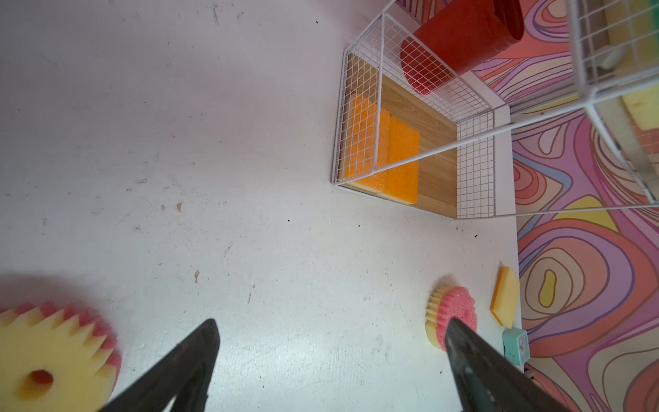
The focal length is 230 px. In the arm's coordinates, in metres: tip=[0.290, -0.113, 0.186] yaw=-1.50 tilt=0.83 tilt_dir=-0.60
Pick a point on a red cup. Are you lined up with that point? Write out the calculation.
Red cup: at (472, 29)
Where the gripper would land if lowered vertically: (233, 277)
Offset right in the image ≈ 0.275 m
Offset up in the image ≈ 0.314 m
Image right, in the arm's axes = (cos(yaw), sin(yaw)) = (cos(-1.50), sin(-1.50)) = (0.071, -0.997)
Image up, in the arm's axes = (-sin(yaw), cos(yaw)) = (0.997, 0.071)
Move = offset right · image right + offset up · image up = 0.275 · (0.071, -0.997) + 0.314 · (0.997, 0.071) = (0.333, -0.252) m
Goal = tip + move = (0.290, -0.113) + (0.333, -0.252) = (0.623, -0.365) m
Distance to move = √(0.333² + (-0.252)²) = 0.418 m
Lined up (within 0.02 m)? 0.418 ≥ 0.02, so no
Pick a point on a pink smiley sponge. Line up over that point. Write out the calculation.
Pink smiley sponge: at (451, 301)
Where the gripper would land if lowered vertically: (233, 277)
Offset right in the image ≈ 0.341 m
Offset up in the image ≈ -0.060 m
Image right, in the arm's axes = (cos(yaw), sin(yaw)) = (cos(-1.50), sin(-1.50)) = (0.071, -0.997)
Image up, in the arm's axes = (-sin(yaw), cos(yaw)) = (0.997, 0.071)
Move = offset right · image right + offset up · image up = 0.341 · (0.071, -0.997) + (-0.060) · (0.997, 0.071) = (-0.036, -0.344) m
Goal = tip + move = (0.290, -0.113) + (-0.036, -0.344) = (0.254, -0.457) m
Distance to move = √((-0.036)² + (-0.344)²) = 0.346 m
Lined up to begin with (within 0.02 m)? 0.346 ≥ 0.02, so no
